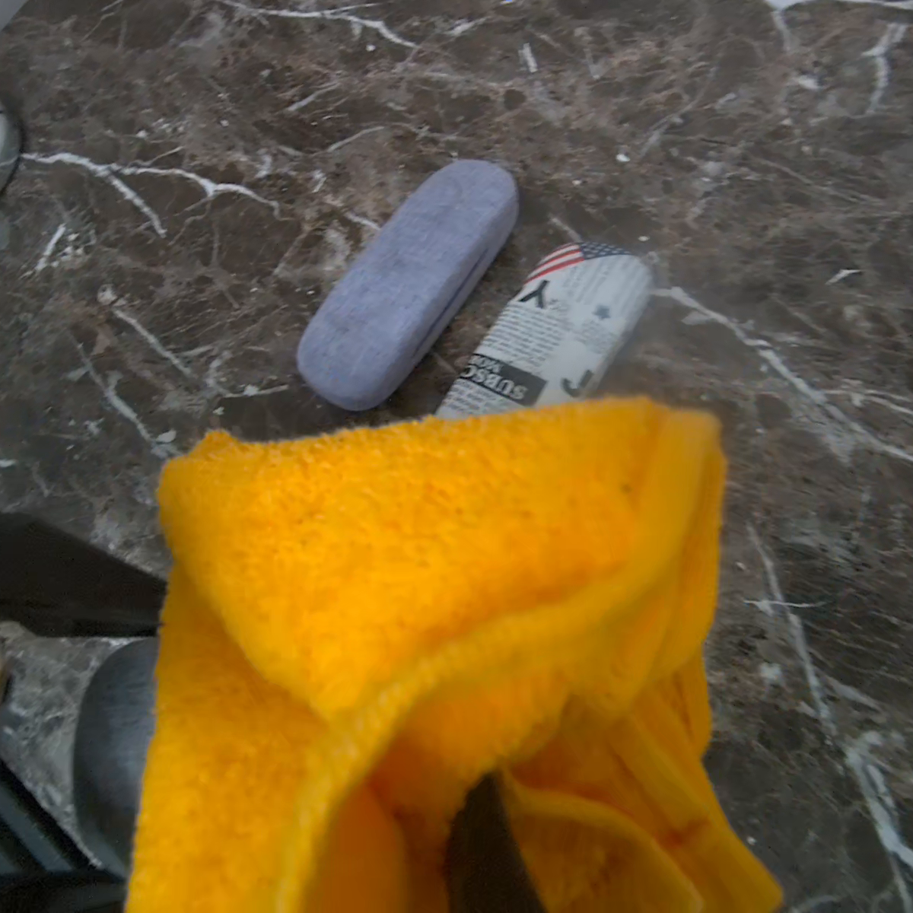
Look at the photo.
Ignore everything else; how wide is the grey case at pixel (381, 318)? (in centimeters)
About 6 centimeters.
